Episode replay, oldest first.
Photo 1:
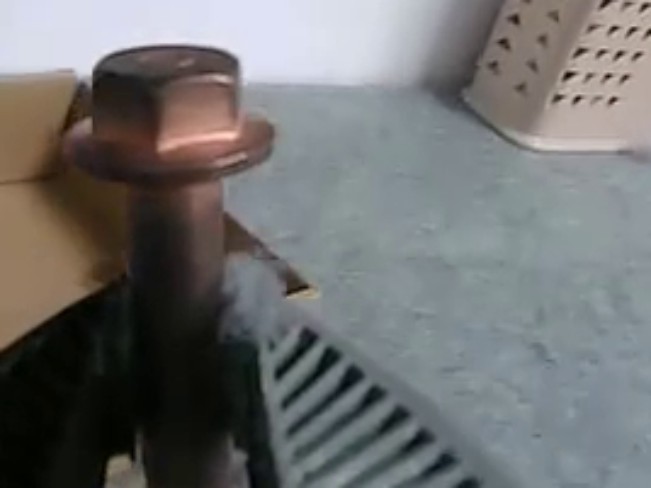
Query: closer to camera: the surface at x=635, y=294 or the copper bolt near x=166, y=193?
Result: The copper bolt near x=166, y=193
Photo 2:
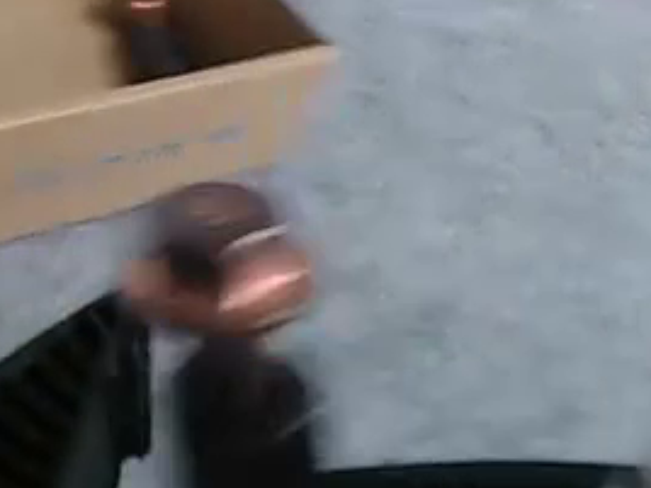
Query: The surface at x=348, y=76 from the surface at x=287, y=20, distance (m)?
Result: 0.053 m
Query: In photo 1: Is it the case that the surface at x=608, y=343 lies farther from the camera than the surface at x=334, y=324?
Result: Yes
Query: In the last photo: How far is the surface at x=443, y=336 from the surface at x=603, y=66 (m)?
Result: 0.223 m
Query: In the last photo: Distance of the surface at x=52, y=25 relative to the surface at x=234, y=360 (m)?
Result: 0.258 m
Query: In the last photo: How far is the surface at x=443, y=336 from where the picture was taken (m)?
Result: 0.337 m
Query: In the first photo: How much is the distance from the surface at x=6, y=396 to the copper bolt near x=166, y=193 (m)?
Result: 0.027 m
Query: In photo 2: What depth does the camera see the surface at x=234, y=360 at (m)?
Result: 0.124 m
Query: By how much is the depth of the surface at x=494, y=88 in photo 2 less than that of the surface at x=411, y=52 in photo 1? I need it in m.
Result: 0.251 m
